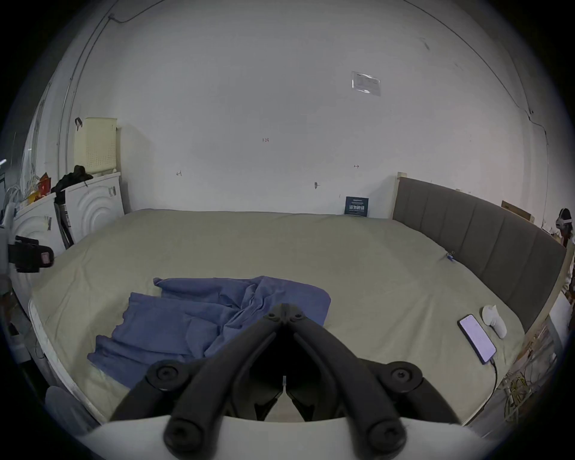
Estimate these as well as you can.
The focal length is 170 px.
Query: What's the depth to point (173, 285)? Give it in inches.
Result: 13.6in
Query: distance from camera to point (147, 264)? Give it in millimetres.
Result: 442mm
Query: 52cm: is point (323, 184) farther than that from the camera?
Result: yes
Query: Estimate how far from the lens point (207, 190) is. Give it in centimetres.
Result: 107.4cm
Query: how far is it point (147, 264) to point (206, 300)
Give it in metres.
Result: 0.312m
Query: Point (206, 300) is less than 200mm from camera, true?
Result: no
